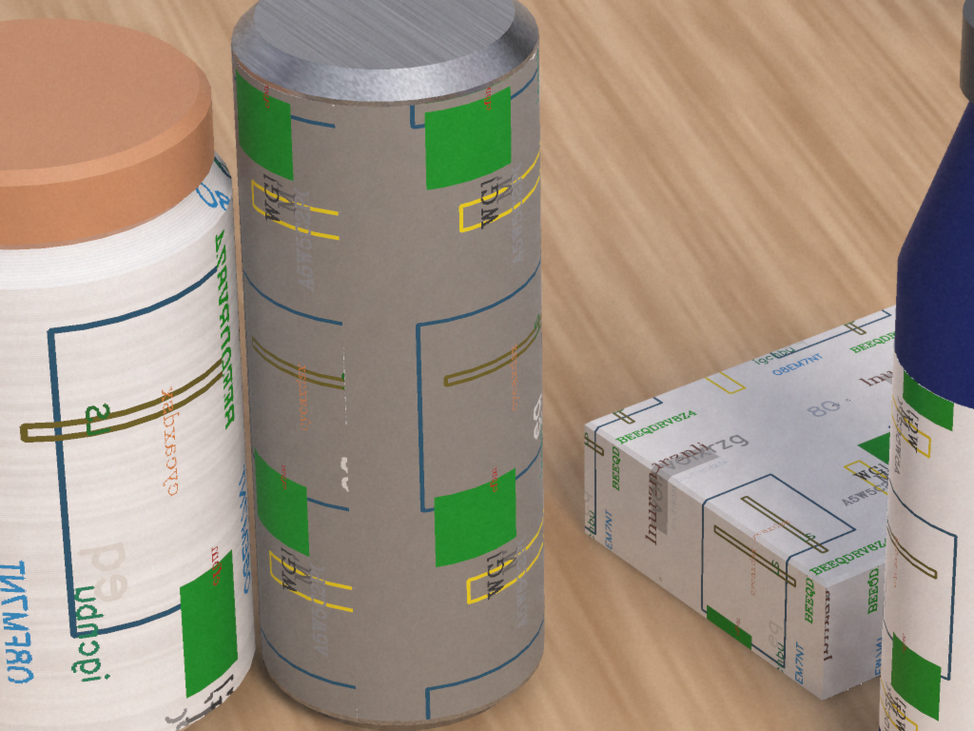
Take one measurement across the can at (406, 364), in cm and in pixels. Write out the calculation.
True span ≈ 5.2 cm
Edges: (247, 366), (541, 363)
Span in the image = √((541 - 247)² + (366 - 363)²) = 294 px
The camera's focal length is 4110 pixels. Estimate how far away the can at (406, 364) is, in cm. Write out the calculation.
Distance = focal length × true span / span in the image = 4110 × 5.2 / 294 = 72.7 cm
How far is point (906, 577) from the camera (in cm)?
69.8
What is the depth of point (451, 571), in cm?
73.3
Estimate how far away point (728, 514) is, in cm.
76.7
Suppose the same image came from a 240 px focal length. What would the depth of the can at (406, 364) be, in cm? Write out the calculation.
Distance = focal length × true span / span in the image = 240 × 5.2 / 294 = 4.2 cm
